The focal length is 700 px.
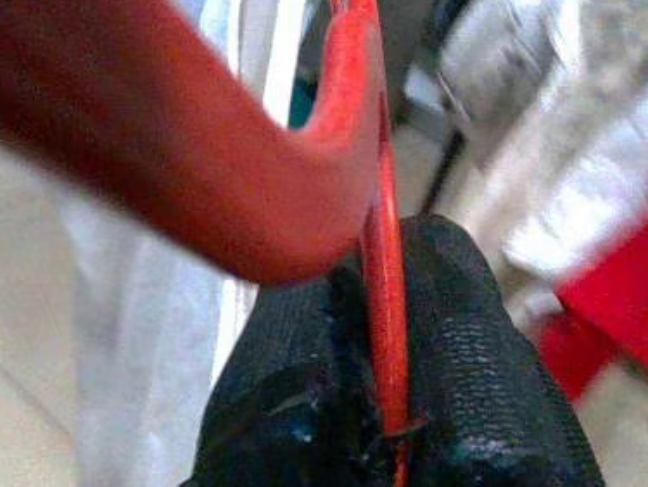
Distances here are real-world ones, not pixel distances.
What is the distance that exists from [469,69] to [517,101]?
0.064 meters

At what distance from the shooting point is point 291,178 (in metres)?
0.066

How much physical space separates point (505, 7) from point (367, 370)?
0.625m

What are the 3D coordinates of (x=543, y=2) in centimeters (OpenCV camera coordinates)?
(19.2, -21.1, 59.7)

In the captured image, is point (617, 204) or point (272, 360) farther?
point (617, 204)

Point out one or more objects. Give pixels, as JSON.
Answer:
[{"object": "red hanger wire", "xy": [360, 126]}]

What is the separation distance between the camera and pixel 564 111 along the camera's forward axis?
22.72 inches

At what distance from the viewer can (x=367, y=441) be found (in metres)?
0.064

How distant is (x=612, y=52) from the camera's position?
0.574m

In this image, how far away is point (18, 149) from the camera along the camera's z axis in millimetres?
59

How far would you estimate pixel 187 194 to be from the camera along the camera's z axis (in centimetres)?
6.0

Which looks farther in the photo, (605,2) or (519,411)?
(605,2)

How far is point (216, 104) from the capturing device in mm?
62

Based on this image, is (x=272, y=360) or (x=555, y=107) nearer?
(x=272, y=360)

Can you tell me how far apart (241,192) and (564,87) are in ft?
1.846

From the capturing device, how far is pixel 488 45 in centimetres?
65.5

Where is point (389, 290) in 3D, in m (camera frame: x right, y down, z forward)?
(0.006, 0.005, 0.071)
